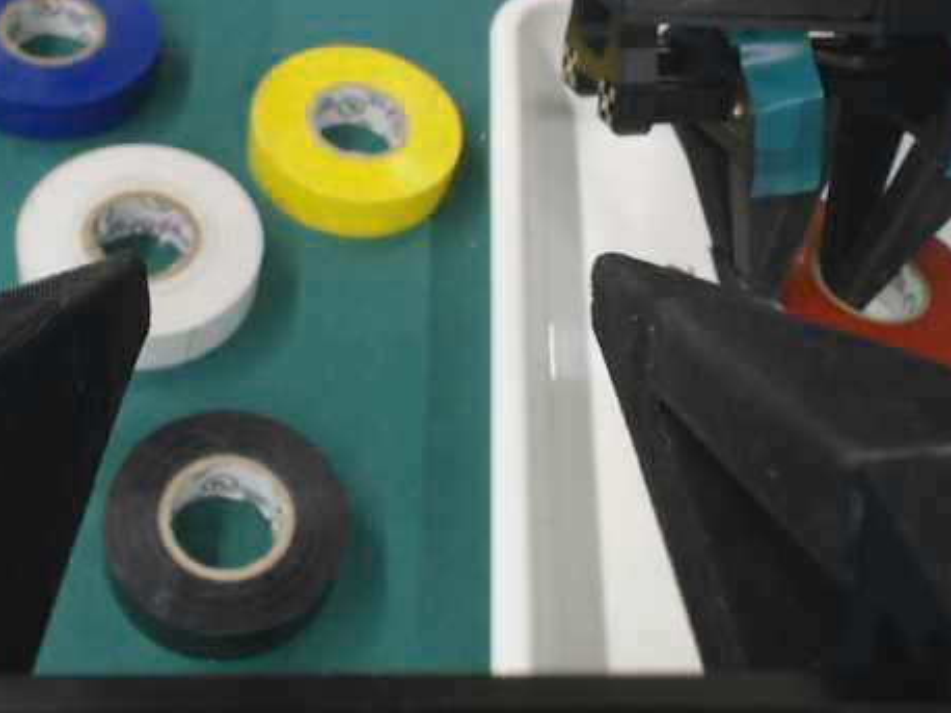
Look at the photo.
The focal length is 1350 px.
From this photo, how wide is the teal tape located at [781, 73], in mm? Approx. 17 mm
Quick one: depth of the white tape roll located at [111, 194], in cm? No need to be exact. Approx. 42 cm
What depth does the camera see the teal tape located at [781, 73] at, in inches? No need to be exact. Approx. 13 in
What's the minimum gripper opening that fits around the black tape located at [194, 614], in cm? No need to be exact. Approx. 6 cm
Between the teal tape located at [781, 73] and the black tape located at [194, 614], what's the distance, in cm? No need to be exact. Approx. 20 cm
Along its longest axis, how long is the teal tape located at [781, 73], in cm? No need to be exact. Approx. 4 cm
